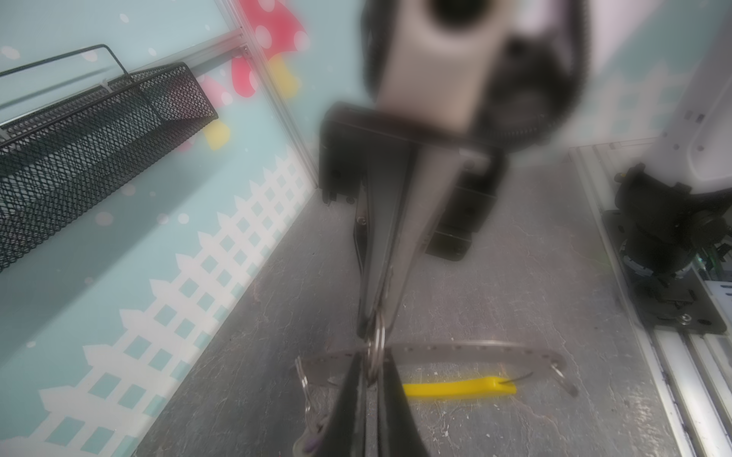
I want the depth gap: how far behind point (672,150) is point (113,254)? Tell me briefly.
Estimated 17.5 cm.
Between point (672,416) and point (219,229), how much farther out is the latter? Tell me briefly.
Around 34.2 cm, I think.
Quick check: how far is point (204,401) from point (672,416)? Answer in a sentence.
It's about 63.8 cm.
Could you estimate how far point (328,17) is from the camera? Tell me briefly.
Somewhere near 57.8 cm.
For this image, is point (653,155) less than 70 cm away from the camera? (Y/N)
Y
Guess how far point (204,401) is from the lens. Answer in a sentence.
The depth is 44.6 cm.
